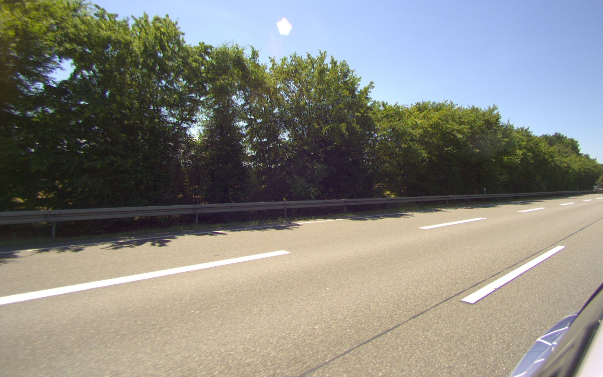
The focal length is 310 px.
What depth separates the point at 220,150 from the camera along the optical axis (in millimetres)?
13713

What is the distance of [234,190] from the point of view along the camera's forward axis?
43.5 feet

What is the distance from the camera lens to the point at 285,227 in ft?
35.1

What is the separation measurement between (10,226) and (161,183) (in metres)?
4.42

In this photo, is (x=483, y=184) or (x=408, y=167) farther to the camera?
(x=483, y=184)

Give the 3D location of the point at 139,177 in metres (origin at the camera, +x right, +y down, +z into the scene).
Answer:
(-5.48, -0.25, 10.84)

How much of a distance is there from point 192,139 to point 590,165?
97533 millimetres

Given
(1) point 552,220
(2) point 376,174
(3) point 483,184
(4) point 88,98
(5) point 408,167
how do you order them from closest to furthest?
(4) point 88,98, (1) point 552,220, (2) point 376,174, (5) point 408,167, (3) point 483,184

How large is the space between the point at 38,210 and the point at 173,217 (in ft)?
14.5

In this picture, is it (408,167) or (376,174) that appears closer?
(376,174)

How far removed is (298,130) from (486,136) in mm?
21057

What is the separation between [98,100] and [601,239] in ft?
48.9

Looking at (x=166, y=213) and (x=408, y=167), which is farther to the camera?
(x=408, y=167)

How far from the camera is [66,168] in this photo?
960 cm

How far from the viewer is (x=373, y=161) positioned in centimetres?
1930

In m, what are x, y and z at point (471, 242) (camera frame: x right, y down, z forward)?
(4.52, 1.43, 8.10)

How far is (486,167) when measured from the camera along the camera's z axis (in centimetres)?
3285

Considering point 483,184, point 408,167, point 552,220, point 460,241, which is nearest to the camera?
point 460,241

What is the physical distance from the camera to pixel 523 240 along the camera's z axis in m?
8.38

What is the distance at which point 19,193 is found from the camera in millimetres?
9270

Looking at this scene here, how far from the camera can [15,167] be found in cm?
963

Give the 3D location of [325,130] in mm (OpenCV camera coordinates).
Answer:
(1474, -2762, 16464)

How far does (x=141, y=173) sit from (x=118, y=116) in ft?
6.92
